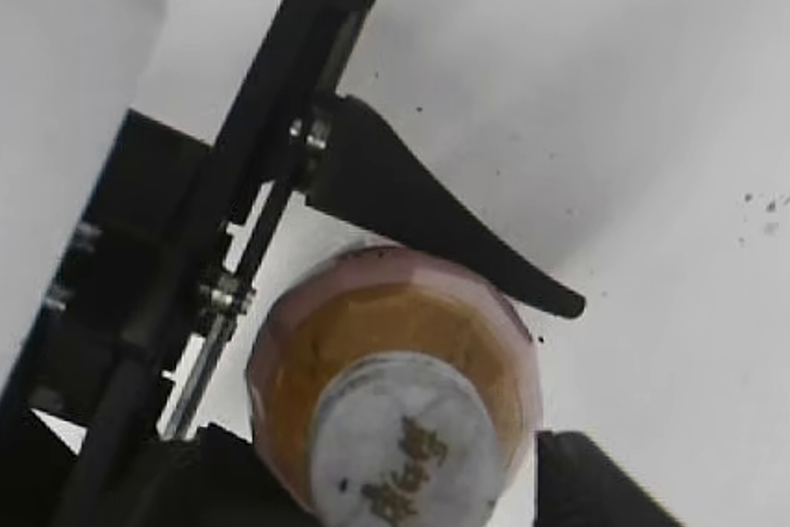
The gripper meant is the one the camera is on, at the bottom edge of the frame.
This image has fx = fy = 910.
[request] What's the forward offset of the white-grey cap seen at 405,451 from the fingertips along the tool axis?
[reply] 0.4 in
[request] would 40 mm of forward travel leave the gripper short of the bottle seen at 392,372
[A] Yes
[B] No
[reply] B
